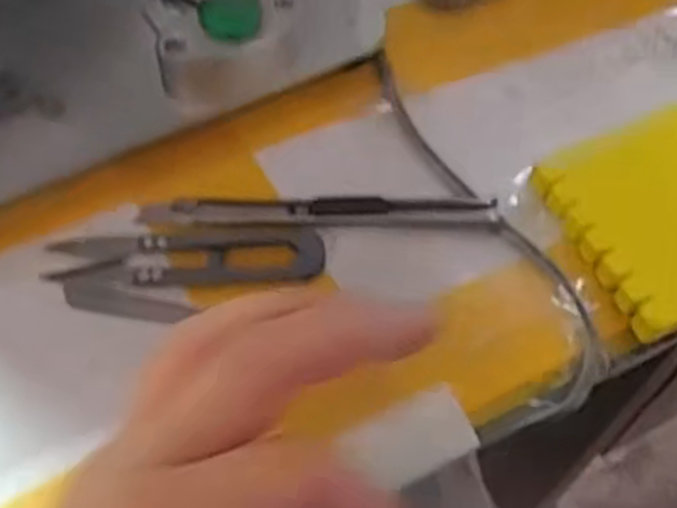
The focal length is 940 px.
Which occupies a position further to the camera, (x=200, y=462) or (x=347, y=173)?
(x=347, y=173)

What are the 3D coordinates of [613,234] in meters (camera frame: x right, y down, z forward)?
(0.101, -0.007, 0.345)

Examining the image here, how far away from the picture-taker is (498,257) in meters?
0.35

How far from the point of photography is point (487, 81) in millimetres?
396

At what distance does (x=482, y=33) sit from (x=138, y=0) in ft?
0.48

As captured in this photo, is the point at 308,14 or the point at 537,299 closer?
the point at 537,299

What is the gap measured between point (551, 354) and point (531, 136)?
0.10 m

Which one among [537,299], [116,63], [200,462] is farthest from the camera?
[116,63]

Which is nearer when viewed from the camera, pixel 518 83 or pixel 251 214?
pixel 251 214

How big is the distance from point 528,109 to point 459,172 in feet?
0.15

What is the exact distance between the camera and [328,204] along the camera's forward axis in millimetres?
351

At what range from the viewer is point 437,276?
13.61 inches

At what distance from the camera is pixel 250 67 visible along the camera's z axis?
362 mm

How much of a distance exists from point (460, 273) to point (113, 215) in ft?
0.44

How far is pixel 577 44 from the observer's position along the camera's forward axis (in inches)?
16.21

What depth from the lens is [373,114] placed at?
384 millimetres

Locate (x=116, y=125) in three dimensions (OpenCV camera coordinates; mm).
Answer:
(-87, -50, 368)

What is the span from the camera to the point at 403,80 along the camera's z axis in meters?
0.39

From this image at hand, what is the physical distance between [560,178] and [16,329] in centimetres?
20.8

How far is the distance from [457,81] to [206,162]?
11.1 cm

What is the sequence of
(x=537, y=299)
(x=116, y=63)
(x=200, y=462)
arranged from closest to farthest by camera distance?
(x=200, y=462), (x=537, y=299), (x=116, y=63)

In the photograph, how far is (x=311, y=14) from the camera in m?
0.38

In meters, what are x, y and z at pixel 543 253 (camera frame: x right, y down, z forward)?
(0.077, 0.000, 0.352)
